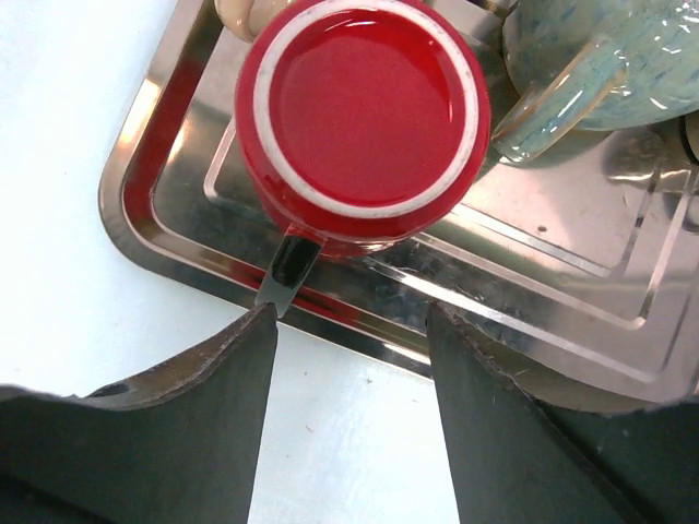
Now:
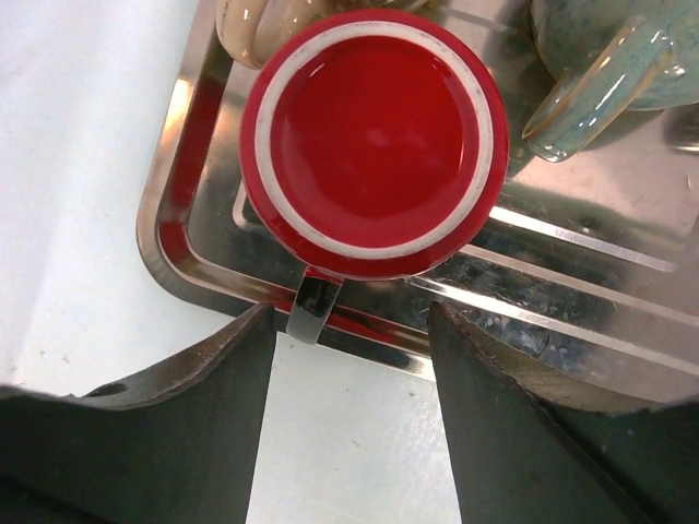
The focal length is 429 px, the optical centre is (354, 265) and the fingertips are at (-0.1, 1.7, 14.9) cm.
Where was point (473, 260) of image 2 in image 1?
[436, 253]
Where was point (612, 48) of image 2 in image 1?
[578, 60]
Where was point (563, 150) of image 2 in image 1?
[527, 151]
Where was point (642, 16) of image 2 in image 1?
[604, 36]
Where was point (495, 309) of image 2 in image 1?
[454, 301]
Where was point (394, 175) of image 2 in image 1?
[386, 142]
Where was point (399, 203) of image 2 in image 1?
[388, 169]
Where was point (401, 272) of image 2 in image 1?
[385, 235]
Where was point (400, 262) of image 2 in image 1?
[385, 224]
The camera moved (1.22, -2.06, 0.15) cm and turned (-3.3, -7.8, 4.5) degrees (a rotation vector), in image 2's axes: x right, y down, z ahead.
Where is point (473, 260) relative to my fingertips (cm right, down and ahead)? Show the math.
Match in image 1: (436, 253)
Lens distortion: small
Corrected for the turn = (436, 253) rotated by (3.3, 7.8, -4.5) degrees = (497, 218)
Disparity in y = 218 - 260 = -42 px
Pixels from centre = 218 - 265 = -47 px
Depth = (focal length * move down - pixels from centre * move ahead) / disparity = (429 * (-2.06) - (-47) * 0.15) / (-42) = (-883.74 - (-7.05)) / (-42) = -876.69 / (-42) = 20.9 cm
Right of the camera = (x - centre x) * depth / focal length = (473 - 354) * 20.9 / 429 = 5.8 cm
Down from the camera = (y - centre y) * depth / focal length = (260 - 265) * 20.9 / 429 = -0.2 cm
From the fingertips = (right, down, depth) - fingertips = (5.8, -0.2, 20.9) - (-0.1, 1.7, 14.9) = (5.9, -1.9, 6.0) cm
Between the fingers? no
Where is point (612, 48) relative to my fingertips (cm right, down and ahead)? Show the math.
Match in image 1: (578, 60)
Lens distortion: small
Corrected for the turn = (578, 60) rotated by (3.3, 7.8, -4.5) degrees = (647, -12)
Disparity in y = -12 - 48 = -60 px
Pixels from centre = -12 - 265 = -277 px
Depth = (focal length * move down - pixels from centre * move ahead) / disparity = (429 * (-2.06) - (-277) * 0.15) / (-60) = (-883.74 - (-41.55)) / (-60) = -842.19 / (-60) = 14.0 cm
Right of the camera = (x - centre x) * depth / focal length = (612 - 354) * 14.0 / 429 = 8.4 cm
Down from the camera = (y - centre y) * depth / focal length = (48 - 265) * 14.0 / 429 = -7.1 cm
From the fingertips = (right, down, depth) - fingertips = (8.4, -7.1, 14.0) - (-0.1, 1.7, 14.9) = (8.5, -8.8, -0.9) cm
Between the fingers? no
